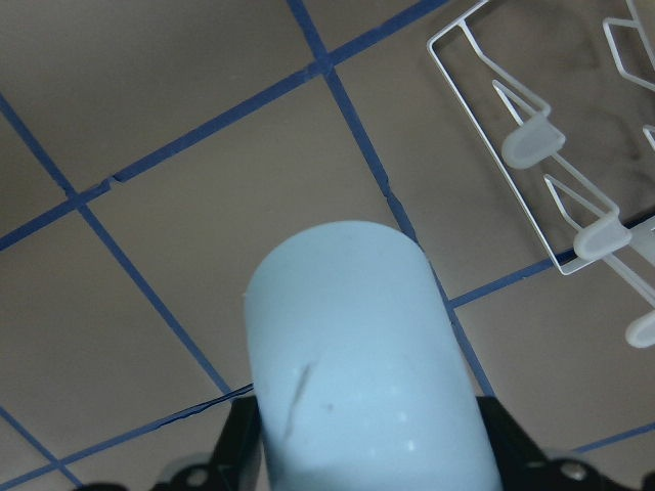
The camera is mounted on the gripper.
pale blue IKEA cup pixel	(359, 359)
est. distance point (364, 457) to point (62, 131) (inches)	15
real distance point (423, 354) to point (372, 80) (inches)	11
